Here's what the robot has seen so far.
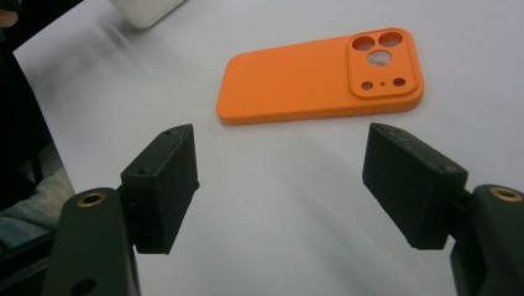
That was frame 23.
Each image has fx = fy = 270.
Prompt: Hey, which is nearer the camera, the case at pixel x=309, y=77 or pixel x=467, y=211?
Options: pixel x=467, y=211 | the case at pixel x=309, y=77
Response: pixel x=467, y=211

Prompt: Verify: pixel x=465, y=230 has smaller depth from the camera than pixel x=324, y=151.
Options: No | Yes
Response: Yes

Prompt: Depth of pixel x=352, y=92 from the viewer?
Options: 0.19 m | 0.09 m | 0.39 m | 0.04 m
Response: 0.19 m

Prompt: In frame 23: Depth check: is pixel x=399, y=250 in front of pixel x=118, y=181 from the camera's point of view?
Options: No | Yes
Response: Yes

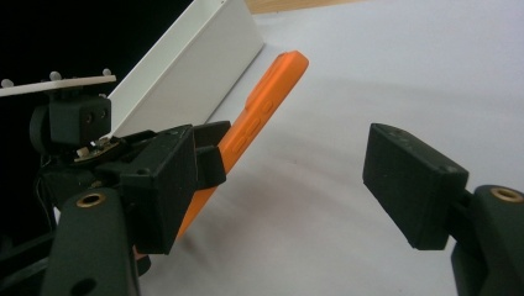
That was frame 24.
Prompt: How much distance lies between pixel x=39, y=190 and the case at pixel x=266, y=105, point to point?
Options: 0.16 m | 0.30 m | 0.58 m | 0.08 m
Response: 0.16 m

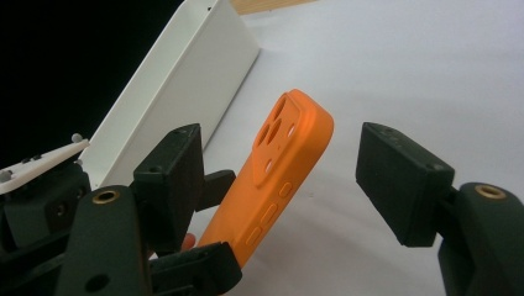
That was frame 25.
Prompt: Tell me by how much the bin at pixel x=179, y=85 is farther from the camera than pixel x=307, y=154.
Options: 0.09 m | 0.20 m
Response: 0.20 m

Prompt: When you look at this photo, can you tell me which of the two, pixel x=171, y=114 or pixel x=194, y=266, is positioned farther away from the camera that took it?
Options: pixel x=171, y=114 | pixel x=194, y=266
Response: pixel x=171, y=114

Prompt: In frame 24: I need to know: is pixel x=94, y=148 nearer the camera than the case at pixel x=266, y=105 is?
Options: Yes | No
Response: No

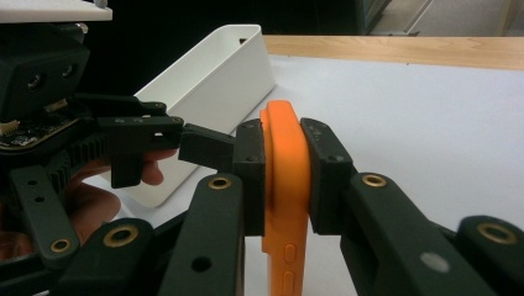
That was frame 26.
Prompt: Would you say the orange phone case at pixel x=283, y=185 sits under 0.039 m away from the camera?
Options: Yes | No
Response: No

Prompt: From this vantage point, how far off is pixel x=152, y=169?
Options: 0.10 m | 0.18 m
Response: 0.18 m

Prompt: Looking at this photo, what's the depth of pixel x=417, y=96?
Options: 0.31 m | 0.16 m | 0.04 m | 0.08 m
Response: 0.31 m

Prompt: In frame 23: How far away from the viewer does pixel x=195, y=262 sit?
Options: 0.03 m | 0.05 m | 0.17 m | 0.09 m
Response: 0.17 m

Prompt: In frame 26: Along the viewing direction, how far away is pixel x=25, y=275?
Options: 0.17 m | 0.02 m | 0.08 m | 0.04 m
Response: 0.08 m

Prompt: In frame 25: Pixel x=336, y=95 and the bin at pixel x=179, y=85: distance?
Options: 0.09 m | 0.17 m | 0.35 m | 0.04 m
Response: 0.17 m

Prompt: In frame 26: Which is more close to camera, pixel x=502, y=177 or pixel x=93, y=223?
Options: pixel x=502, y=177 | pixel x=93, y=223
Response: pixel x=93, y=223

